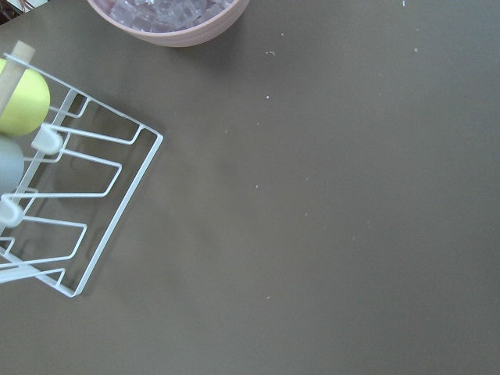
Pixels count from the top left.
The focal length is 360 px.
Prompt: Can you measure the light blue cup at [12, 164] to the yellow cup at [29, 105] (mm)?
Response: 62

